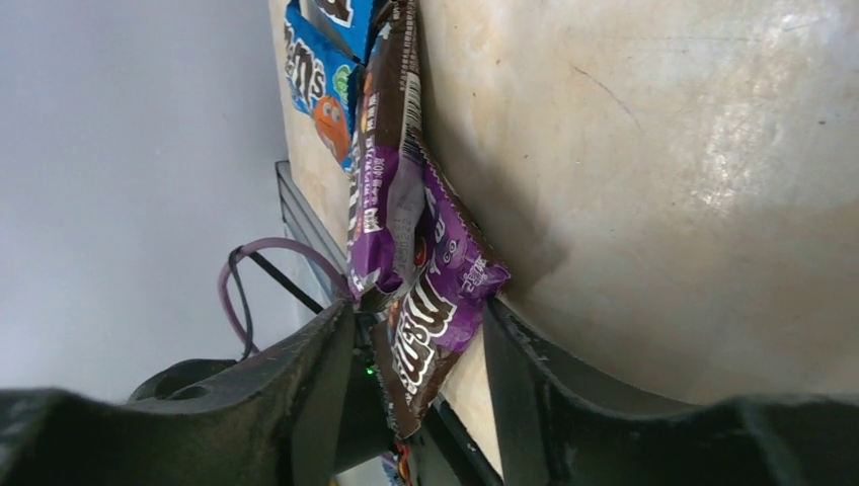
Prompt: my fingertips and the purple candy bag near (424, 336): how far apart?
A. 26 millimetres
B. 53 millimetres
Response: A

